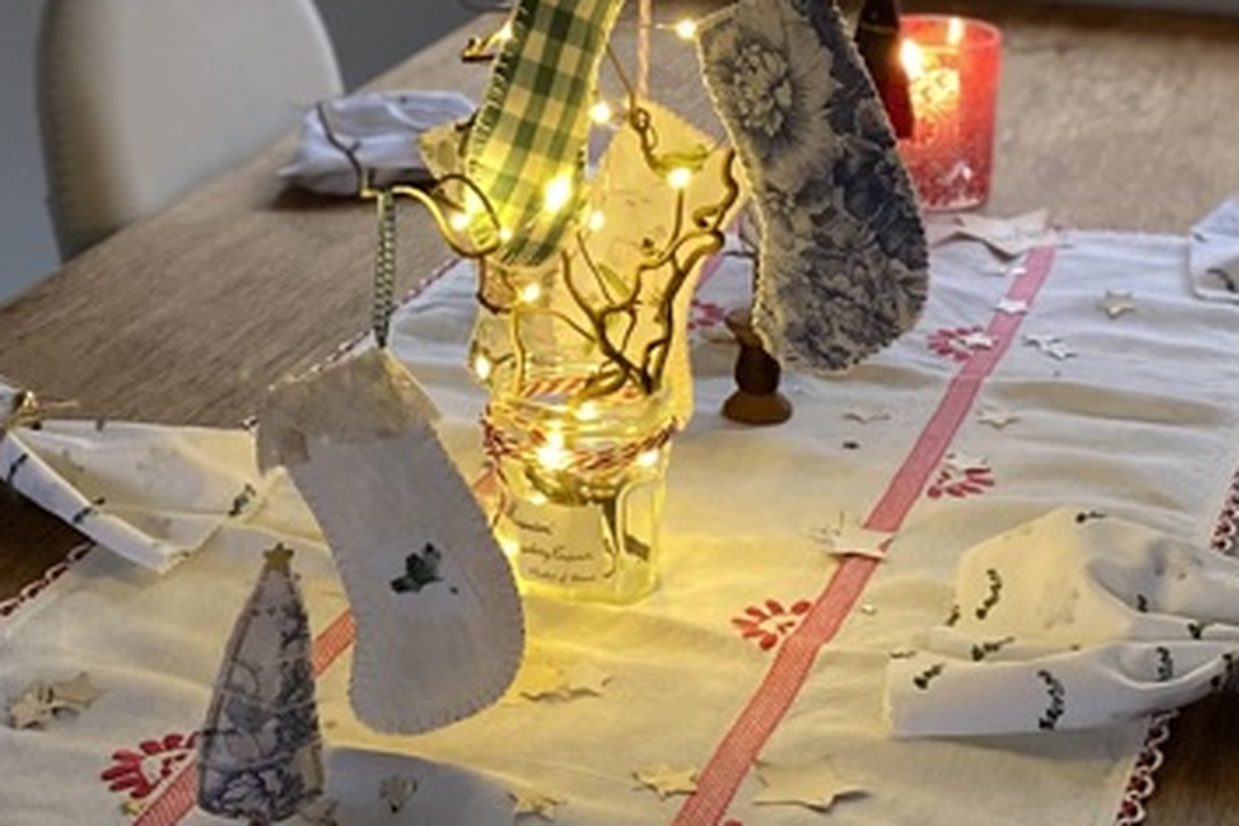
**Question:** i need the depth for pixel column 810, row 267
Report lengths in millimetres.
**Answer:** Depth: 1218 millimetres.

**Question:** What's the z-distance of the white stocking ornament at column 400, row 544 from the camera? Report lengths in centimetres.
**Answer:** Looks like 103.8 centimetres.

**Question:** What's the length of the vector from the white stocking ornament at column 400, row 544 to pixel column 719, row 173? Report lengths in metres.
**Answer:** 0.257 metres or so.

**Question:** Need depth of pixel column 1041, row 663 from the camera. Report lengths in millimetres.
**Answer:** Pixel column 1041, row 663 sits about 1118 millimetres away.

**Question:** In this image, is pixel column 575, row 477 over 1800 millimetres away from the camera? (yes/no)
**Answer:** No

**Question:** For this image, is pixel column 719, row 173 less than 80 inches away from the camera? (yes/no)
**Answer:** Yes

